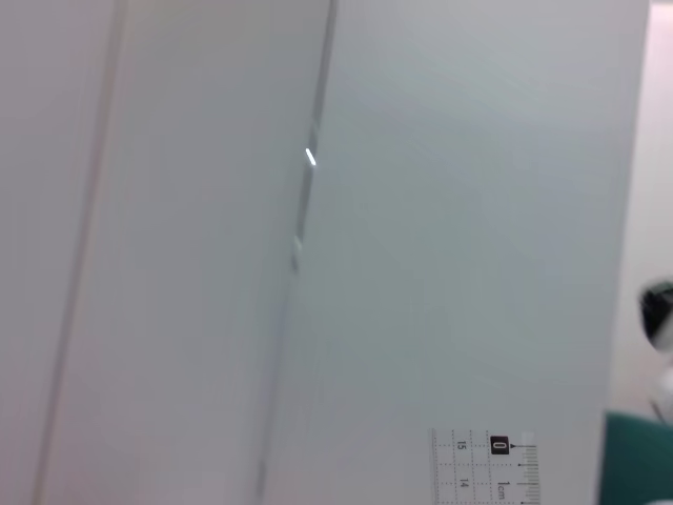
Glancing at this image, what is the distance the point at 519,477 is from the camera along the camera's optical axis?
2.461 feet

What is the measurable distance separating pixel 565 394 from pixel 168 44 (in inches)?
22.31

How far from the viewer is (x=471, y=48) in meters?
0.807

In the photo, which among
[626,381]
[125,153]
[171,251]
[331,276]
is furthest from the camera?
[626,381]

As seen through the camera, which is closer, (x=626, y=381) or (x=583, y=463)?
(x=583, y=463)

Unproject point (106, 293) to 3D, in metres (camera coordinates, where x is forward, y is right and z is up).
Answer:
(0.514, -0.178, -0.030)

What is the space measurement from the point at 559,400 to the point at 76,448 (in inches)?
20.60

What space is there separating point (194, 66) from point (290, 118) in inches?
8.61

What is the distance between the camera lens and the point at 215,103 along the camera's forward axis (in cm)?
62.8

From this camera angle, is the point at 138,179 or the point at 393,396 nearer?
the point at 138,179

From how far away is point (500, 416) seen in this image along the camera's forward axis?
2.506 ft

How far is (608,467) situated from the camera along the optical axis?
5.347ft

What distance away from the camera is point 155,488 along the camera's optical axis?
61.6cm

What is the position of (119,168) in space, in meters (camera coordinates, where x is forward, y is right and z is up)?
(0.509, -0.166, 0.068)

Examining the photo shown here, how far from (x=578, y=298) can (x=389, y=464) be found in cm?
30.4

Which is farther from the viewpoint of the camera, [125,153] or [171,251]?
[171,251]

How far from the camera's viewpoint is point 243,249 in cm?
72.2

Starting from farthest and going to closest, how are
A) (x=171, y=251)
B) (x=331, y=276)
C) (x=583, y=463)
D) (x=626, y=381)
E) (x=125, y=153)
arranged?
(x=626, y=381)
(x=331, y=276)
(x=583, y=463)
(x=171, y=251)
(x=125, y=153)

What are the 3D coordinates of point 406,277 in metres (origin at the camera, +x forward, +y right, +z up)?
(0.810, 0.098, -0.028)

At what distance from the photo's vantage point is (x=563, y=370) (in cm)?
74.8

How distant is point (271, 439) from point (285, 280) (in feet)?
0.691

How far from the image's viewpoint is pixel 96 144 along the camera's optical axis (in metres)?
0.483

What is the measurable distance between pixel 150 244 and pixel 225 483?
343 millimetres
